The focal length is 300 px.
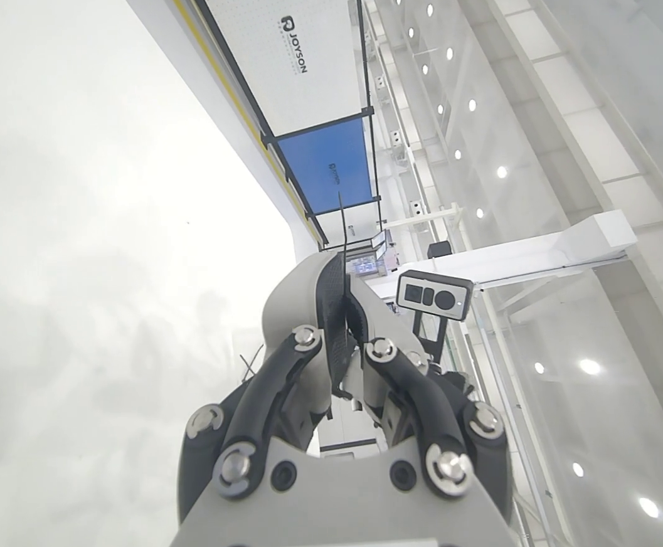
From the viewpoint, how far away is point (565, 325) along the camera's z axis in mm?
3692

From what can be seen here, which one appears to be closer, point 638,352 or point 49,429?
point 49,429

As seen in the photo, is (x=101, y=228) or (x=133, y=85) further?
(x=133, y=85)

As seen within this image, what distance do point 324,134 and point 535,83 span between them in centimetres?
312.9

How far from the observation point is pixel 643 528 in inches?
104.84

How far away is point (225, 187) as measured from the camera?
455 millimetres

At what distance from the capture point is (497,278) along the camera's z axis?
3429 mm

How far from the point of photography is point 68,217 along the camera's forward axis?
0.206 metres

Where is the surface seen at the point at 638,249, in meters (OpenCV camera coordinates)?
(3.222, -0.261, 2.764)

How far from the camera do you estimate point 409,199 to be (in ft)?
17.378

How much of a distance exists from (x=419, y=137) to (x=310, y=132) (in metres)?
4.058

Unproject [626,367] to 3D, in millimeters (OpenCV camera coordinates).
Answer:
(3279, 1034, 2925)

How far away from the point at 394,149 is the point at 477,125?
1.457m

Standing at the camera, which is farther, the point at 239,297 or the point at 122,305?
the point at 239,297

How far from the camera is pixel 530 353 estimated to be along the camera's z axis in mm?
4290

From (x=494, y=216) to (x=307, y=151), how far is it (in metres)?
3.591

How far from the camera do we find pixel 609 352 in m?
3.117
